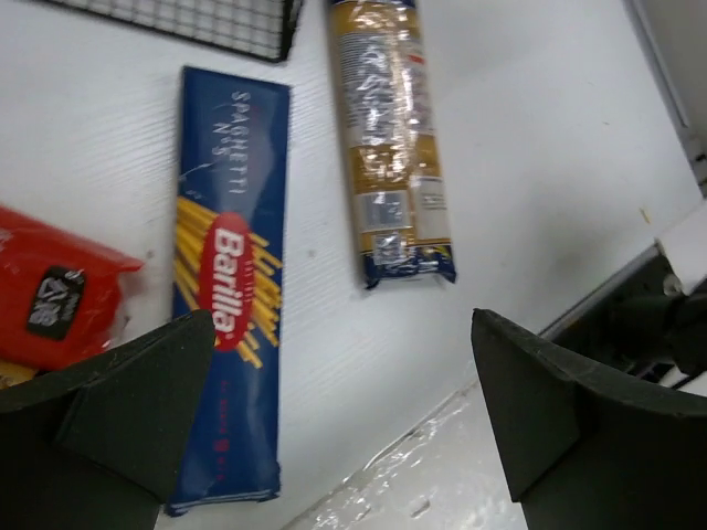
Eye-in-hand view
Prompt: Point to the dark blue spaghetti box, then give the depth in centimetres.
Response: x=231, y=287, 25.9 centimeters

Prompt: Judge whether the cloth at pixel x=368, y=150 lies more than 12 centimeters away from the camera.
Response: not in view

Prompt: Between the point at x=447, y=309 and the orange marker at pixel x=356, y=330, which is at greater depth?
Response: orange marker not found

